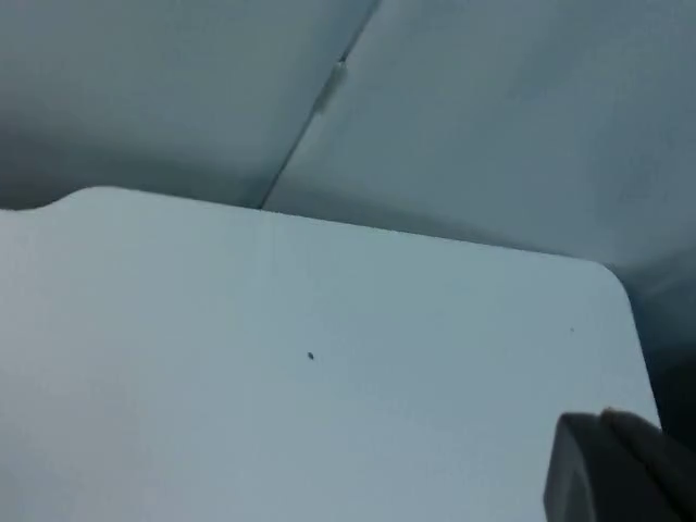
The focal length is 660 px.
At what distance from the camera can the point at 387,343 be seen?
51.4 centimetres

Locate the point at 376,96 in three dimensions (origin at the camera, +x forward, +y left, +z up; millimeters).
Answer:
(445, -20, 123)

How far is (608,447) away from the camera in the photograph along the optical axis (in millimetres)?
103

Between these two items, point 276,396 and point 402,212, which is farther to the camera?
point 402,212

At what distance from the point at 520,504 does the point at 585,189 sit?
0.252 metres

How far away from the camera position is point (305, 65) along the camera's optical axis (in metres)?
0.418

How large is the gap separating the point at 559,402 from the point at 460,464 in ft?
0.378

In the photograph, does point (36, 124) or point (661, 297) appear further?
point (661, 297)

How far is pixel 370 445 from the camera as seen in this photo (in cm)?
47.2

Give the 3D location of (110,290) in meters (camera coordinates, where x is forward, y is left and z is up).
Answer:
(0.448, 0.159, -0.007)

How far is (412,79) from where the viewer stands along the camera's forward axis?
432mm

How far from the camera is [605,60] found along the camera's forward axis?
420mm

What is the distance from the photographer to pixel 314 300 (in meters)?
0.505

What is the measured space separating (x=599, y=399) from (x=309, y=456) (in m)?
0.270

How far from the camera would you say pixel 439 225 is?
1.924 feet

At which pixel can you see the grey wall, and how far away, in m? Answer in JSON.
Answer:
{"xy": [488, 108], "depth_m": 0.457}

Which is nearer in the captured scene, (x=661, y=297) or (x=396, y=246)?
(x=396, y=246)

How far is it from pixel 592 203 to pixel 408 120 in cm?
19.2
